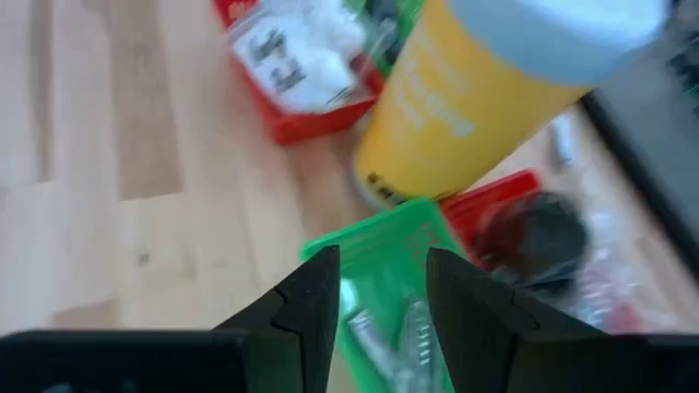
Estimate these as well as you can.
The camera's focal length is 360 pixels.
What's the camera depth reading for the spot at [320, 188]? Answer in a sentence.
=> The distance between the camera and the spot at [320, 188] comes out to 32.2 centimeters.
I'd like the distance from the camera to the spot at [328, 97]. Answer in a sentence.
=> The scene depth at the spot at [328, 97] is 26.3 centimeters.
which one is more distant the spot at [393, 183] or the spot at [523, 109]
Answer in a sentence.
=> Between the spot at [393, 183] and the spot at [523, 109], the more distant from the lens is the spot at [393, 183].
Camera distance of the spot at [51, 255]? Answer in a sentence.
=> The spot at [51, 255] has a depth from the camera of 24.5 centimeters.
